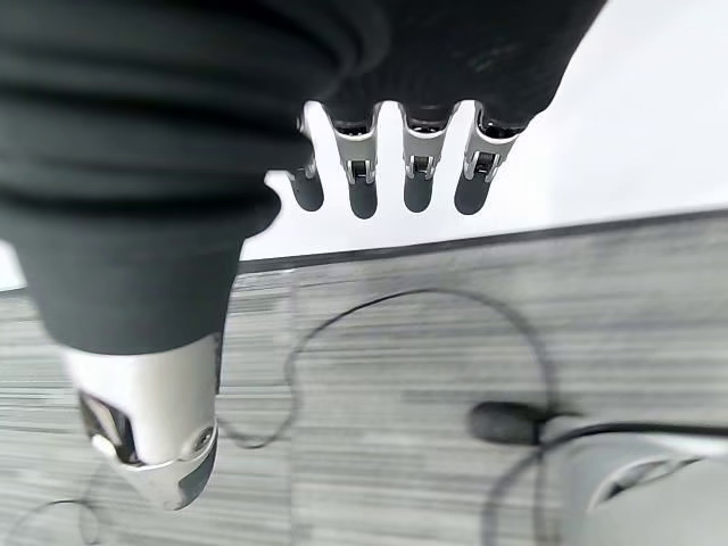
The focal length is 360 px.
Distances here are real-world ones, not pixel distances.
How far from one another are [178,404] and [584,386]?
25.62 inches

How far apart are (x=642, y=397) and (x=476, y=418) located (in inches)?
9.59

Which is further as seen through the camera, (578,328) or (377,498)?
(377,498)

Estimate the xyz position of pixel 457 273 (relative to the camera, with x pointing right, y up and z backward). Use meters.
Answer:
(0.198, 0.032, -0.637)

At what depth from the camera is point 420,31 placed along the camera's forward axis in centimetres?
6.3

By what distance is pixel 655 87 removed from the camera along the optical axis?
9.89 inches

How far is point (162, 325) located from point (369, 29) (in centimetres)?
6.3

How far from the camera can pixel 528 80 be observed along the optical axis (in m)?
0.076

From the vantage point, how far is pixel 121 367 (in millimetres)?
68

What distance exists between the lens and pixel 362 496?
67.2 cm

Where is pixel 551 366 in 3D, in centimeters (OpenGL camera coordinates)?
(33.1, -12.1, -58.4)

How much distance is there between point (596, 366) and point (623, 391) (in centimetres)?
5.1

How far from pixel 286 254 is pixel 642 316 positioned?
61.9cm

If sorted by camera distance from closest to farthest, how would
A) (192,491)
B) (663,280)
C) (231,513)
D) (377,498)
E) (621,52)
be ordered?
(192,491) < (621,52) < (663,280) < (377,498) < (231,513)

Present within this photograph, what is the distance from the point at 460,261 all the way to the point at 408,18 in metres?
0.607

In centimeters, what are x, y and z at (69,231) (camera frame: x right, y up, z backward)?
(-4.0, 0.9, -5.2)

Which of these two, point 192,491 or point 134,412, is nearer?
point 134,412

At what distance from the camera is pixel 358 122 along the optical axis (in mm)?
113

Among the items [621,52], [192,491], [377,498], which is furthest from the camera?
[377,498]

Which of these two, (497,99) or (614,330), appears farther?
(614,330)

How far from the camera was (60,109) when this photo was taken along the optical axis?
0.045 m

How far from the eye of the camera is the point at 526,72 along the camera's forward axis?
7.4 centimetres

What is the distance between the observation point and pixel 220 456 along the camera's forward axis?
778 mm
